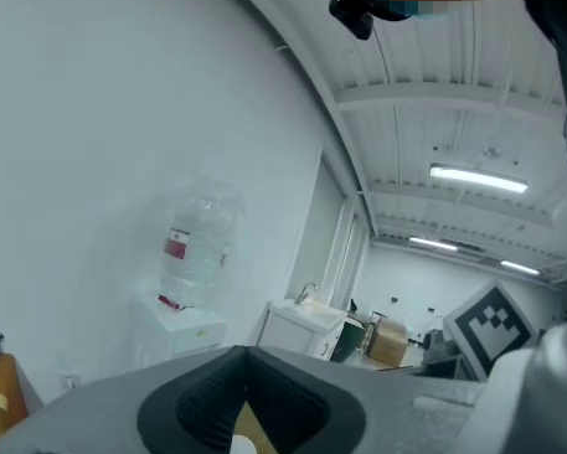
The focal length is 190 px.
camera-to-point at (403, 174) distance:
10.0 ft
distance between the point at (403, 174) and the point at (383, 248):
12.1 ft
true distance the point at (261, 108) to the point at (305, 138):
2.2 ft
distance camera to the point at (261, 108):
3.9 ft
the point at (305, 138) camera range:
5.7 ft
